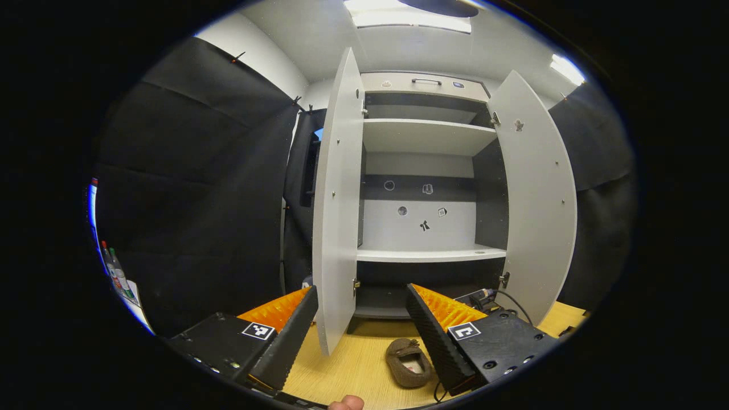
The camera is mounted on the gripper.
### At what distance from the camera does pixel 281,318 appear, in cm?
Around 8.6 cm

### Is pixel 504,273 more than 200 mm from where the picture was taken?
Yep

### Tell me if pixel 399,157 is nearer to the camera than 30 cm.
Nope

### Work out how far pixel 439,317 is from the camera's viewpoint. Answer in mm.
Around 90 mm

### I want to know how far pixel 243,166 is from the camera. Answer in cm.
Around 73.6 cm

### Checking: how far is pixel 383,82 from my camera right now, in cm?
Around 52.3 cm

